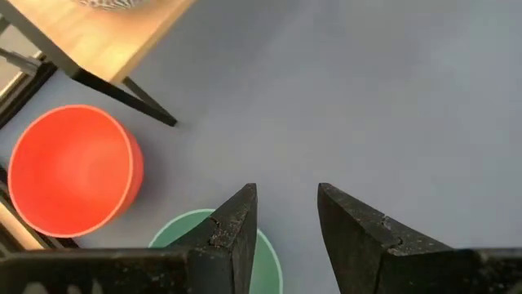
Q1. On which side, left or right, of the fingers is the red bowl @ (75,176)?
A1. left

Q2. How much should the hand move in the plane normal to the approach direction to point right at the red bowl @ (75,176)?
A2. left 268mm and down 102mm

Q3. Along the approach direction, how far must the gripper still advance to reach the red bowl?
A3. 226mm

